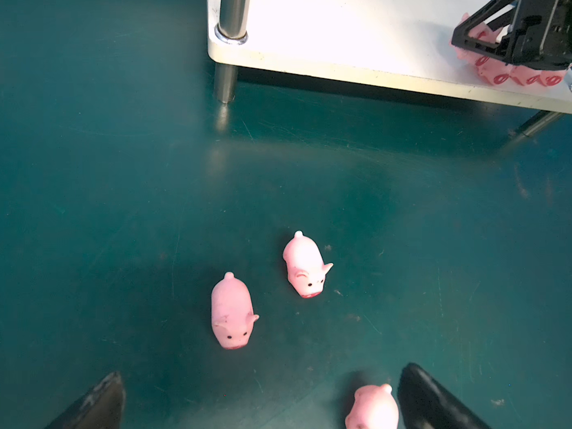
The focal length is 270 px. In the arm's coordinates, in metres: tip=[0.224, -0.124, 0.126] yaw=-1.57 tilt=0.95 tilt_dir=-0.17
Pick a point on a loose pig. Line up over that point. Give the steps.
Loose pig: pixel (373, 415)
Spot straight below the gripper: (218, 376)
Error right in the picture: about 0.105 m
Error up in the picture: about -0.024 m
Picture right, in the arm's axes = (cos(yaw), sin(yaw)) = (cos(-1.57), sin(-1.57)) = (0.001, -1.000)
Picture up, in the arm's axes = (-sin(yaw), cos(yaw)) = (1.000, 0.001)
Move = error right * picture right + error up * picture up = 0.105 * (0.001, -1.000) + (-0.024) * (1.000, 0.001) = (-0.024, -0.105) m
New position = tip + move = (0.224, -0.124) + (-0.024, -0.105) = (0.200, -0.229) m
Length of the move = sqrt((-0.024)^2 + (-0.105)^2) = 0.108 m
Lined up before the move (within 0.02 m)? 0.108 >= 0.02, so no
